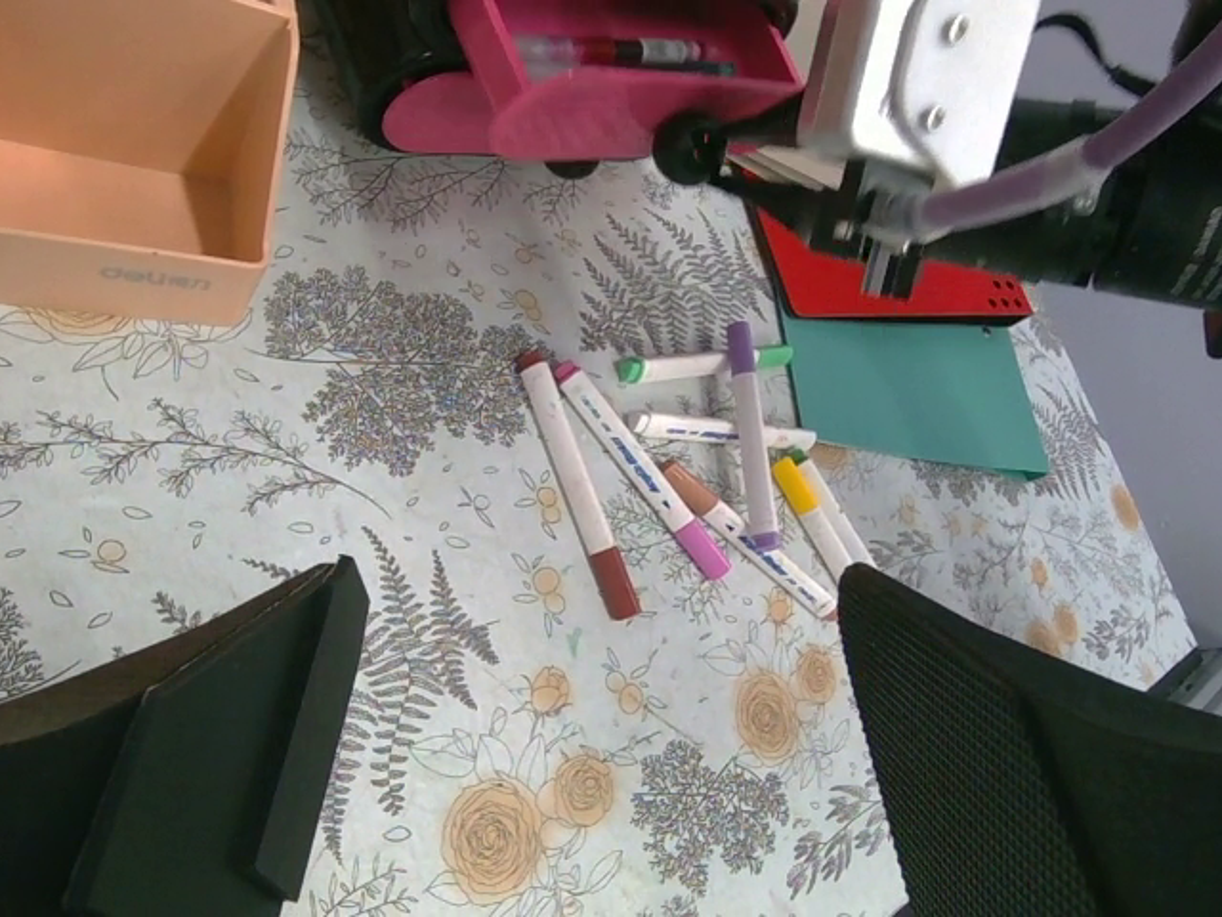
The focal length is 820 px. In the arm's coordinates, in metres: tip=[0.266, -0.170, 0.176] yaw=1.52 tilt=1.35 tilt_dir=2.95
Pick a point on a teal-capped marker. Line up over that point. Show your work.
Teal-capped marker: pixel (640, 371)
Spot straight below the gripper: (324, 696)
Error right in the picture ≈ 0.123 m
Error up in the picture ≈ 0.163 m
Picture right, in the arm's axes = (cos(yaw), sin(yaw)) = (cos(1.52), sin(1.52)) = (0.051, 0.999)
Picture up, in the arm's axes = (-sin(yaw), cos(yaw)) = (-0.999, 0.051)
Move = error right × picture right + error up × picture up = 0.123 × (0.051, 0.999) + 0.163 × (-0.999, 0.051) = (-0.157, 0.131) m
New position = tip + move = (0.266, -0.170) + (-0.157, 0.131) = (0.109, -0.039) m
Distance to move = √((-0.157)² + 0.131²) = 0.204 m
Lined up before the move (within 0.02 m)? 0.204 ≥ 0.02, so no
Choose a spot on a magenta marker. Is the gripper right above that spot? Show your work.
Magenta marker: pixel (583, 396)
Spot straight below the gripper: (324, 696)
Error right in the picture ≈ 0.092 m
Error up in the picture ≈ 0.140 m
Picture right, in the arm's axes = (cos(yaw), sin(yaw)) = (cos(1.52), sin(1.52)) = (0.051, 0.999)
Picture up, in the arm's axes = (-sin(yaw), cos(yaw)) = (-0.999, 0.051)
Move = error right × picture right + error up × picture up = 0.092 × (0.051, 0.999) + 0.140 × (-0.999, 0.051) = (-0.135, 0.099) m
New position = tip + move = (0.266, -0.170) + (-0.135, 0.099) = (0.131, -0.071) m
Distance to move = √((-0.135)² + 0.099²) = 0.167 m
Lined up (within 0.02 m)? 0.167 ≥ 0.02, so no
